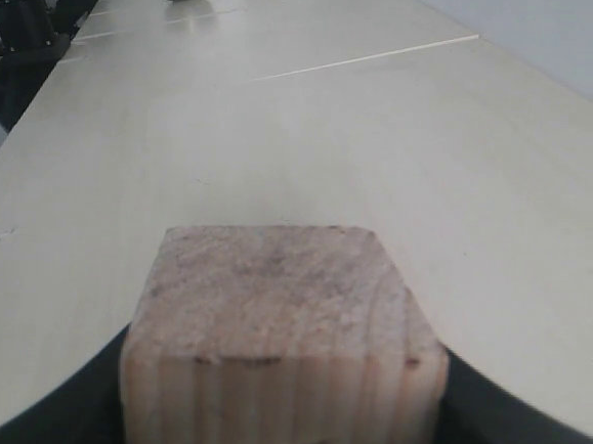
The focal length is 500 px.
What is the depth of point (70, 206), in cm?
53.6
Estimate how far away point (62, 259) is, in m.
0.461
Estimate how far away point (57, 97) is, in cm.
81.5
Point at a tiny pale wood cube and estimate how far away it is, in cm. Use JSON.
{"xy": [296, 360], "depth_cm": 7.1}
